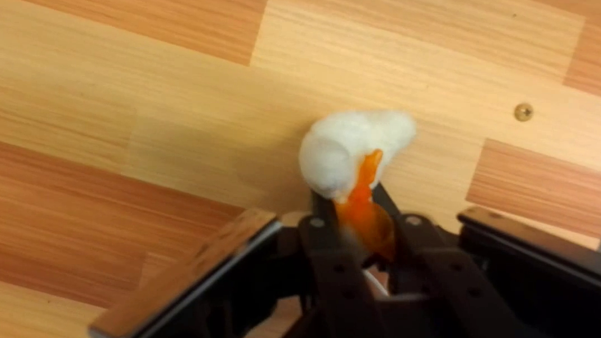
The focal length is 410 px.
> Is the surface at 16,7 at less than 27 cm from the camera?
yes
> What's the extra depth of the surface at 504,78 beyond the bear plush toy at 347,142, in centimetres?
around 3.3 cm
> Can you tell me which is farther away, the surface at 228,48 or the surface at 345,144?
the surface at 228,48
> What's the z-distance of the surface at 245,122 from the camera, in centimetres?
around 18.6 cm
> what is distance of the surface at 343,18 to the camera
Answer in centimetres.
around 18.4 cm
